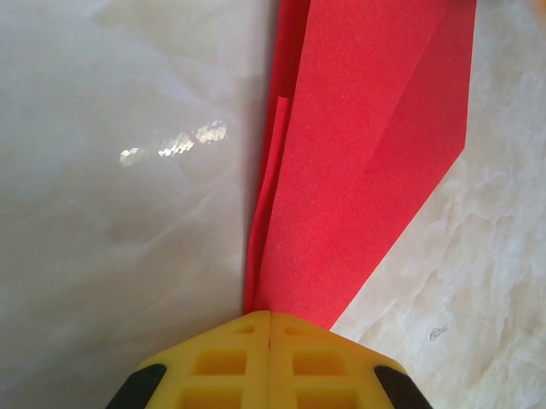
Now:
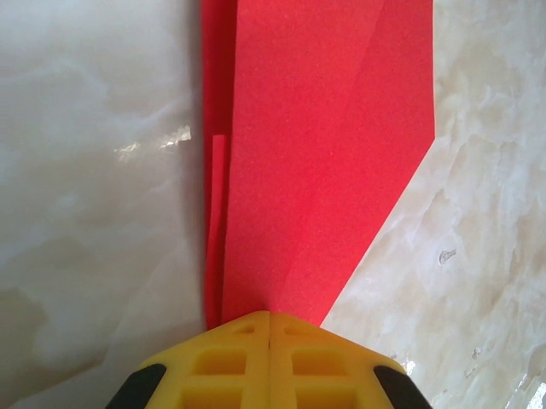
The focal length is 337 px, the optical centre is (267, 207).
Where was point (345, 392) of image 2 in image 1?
on the gripper
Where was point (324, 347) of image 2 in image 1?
on the gripper
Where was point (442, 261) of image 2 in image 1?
[432, 338]
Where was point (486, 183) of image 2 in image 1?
[481, 258]
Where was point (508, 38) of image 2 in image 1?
[508, 120]
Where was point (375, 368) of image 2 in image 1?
on the gripper
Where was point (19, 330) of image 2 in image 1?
out of view
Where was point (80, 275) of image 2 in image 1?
[74, 398]
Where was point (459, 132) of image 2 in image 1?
[456, 214]
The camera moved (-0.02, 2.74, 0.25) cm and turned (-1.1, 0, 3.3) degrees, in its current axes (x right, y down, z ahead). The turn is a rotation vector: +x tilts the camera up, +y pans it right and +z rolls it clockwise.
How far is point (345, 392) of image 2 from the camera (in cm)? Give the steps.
Match in image 1: it moves with the camera, so can't triangulate
Depth by eye ~ 5.8 cm
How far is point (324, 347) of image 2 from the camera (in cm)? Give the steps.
Match in image 1: it moves with the camera, so can't triangulate
Depth by eye ~ 7.1 cm
